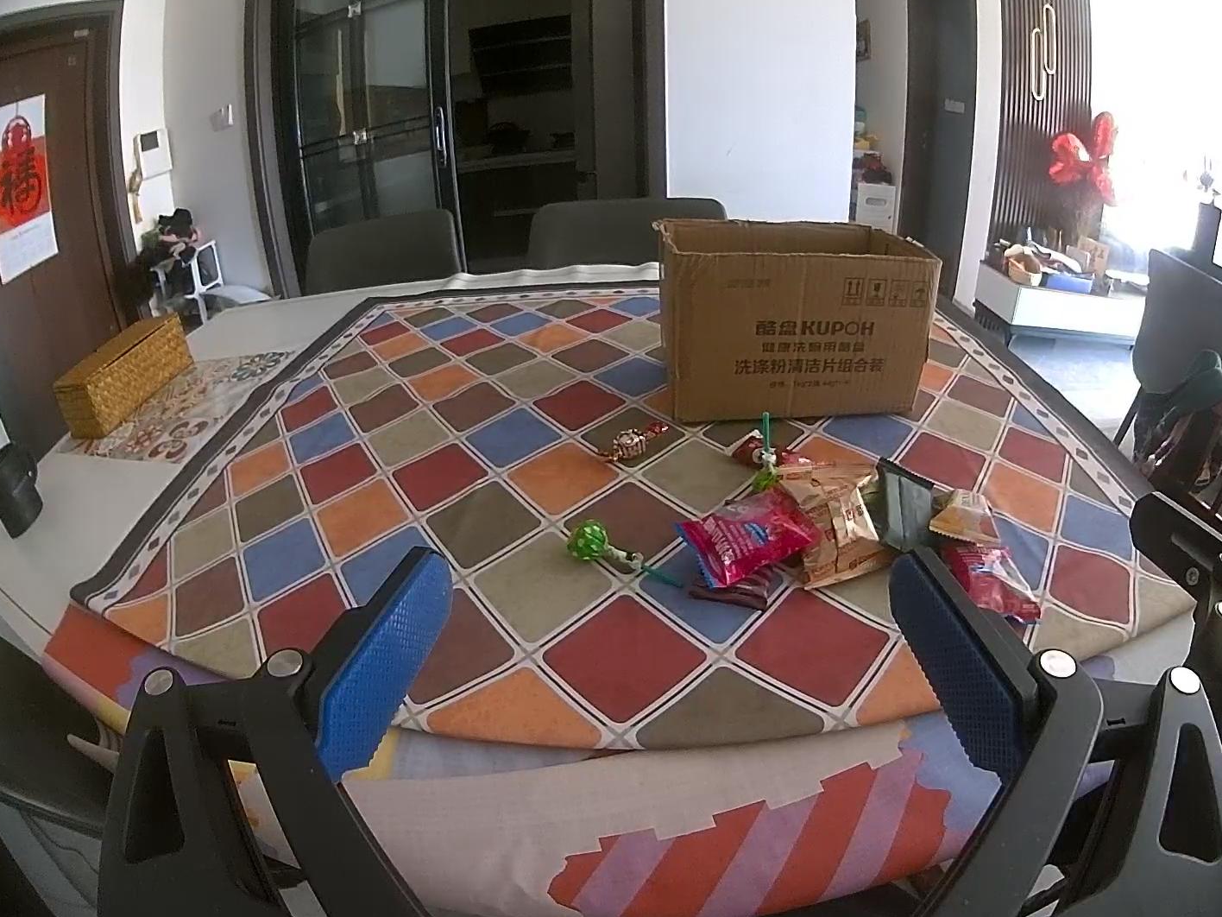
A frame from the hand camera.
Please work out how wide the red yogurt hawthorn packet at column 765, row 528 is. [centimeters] 4.4
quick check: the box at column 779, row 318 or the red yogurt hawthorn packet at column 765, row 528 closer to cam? red yogurt hawthorn packet
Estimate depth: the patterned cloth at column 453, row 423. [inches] 18.6
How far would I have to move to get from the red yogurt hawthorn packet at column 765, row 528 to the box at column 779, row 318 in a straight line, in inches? 7.2
